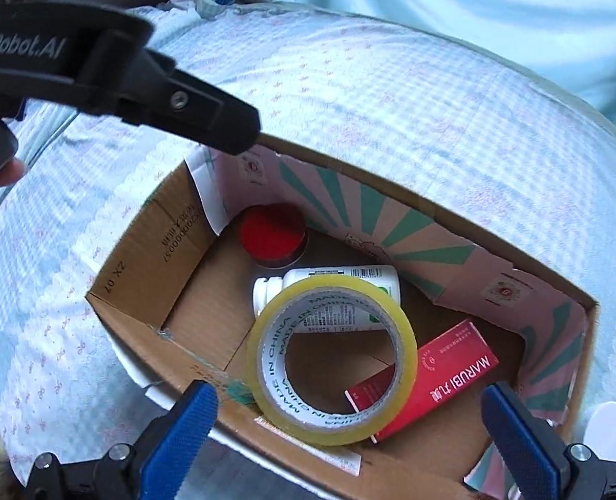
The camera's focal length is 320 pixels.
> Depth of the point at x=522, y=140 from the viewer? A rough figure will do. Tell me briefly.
Close to 32 cm.
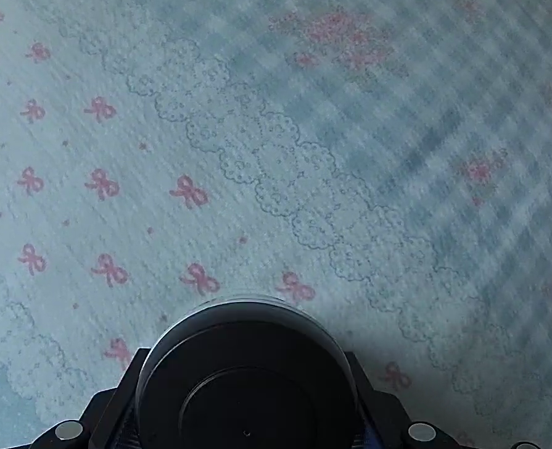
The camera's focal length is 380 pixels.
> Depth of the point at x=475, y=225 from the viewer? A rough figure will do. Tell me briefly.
Close to 17 cm.
